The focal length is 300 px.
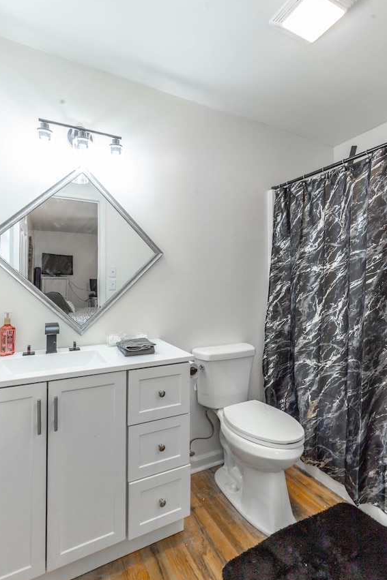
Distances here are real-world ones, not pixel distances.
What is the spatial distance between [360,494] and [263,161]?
2238 millimetres

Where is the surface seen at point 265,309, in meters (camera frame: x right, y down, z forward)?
(0.56, 0.15, 2.31)

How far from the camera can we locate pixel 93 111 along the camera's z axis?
5.48 feet

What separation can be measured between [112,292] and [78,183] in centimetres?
64

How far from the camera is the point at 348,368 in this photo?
1.71 m

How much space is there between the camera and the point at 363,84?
1752 millimetres

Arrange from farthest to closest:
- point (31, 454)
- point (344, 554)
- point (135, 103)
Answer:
point (135, 103) > point (344, 554) > point (31, 454)

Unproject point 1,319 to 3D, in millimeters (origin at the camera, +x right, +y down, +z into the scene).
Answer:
(-951, 146, 1486)

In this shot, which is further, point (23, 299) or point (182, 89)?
point (182, 89)

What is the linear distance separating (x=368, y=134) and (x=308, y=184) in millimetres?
842

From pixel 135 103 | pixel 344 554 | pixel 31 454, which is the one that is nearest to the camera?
pixel 31 454

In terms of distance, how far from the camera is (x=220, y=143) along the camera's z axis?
2.08 meters

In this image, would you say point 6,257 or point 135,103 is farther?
point 135,103

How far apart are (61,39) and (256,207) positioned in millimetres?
1536

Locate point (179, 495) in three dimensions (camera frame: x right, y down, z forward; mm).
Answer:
(-70, 1001, 1481)

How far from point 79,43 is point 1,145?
0.66 meters

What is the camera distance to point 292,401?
2.08m

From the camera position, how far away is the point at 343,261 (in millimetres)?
1775

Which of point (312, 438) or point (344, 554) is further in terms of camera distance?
point (312, 438)

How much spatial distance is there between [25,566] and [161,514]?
1.82 ft

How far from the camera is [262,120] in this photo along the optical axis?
2.20 m

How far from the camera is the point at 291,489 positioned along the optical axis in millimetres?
1876

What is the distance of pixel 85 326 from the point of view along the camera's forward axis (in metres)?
1.67
